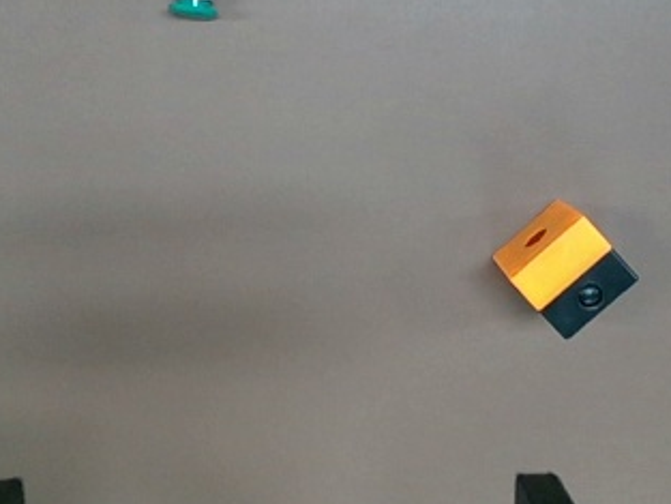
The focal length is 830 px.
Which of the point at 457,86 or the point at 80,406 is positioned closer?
the point at 457,86

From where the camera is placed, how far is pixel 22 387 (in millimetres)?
713

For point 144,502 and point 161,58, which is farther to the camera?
point 144,502

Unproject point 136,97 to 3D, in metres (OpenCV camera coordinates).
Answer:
(-0.160, -0.124, 0.657)

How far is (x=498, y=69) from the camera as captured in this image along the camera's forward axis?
651mm

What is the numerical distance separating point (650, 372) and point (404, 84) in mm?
319

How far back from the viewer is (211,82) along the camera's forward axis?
2.145ft

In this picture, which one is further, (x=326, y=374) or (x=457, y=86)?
(x=326, y=374)

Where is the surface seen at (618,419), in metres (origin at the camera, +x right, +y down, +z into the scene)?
(0.240, 0.141, 0.719)

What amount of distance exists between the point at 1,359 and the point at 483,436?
415 mm

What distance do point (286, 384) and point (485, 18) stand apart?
34.3 cm

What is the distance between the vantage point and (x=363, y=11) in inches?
25.23

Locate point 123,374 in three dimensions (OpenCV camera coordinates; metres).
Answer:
(-0.180, 0.103, 0.710)

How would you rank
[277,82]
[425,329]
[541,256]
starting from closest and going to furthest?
[541,256] < [277,82] < [425,329]

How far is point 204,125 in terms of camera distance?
0.662 m

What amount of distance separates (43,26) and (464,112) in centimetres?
34.1

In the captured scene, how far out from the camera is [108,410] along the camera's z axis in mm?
718

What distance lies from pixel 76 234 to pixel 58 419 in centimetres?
16.3

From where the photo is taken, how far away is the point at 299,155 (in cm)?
66.7

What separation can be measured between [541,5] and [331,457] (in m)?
0.414

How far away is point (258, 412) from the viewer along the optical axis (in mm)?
718

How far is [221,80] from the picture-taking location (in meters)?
0.653

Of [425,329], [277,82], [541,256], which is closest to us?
[541,256]
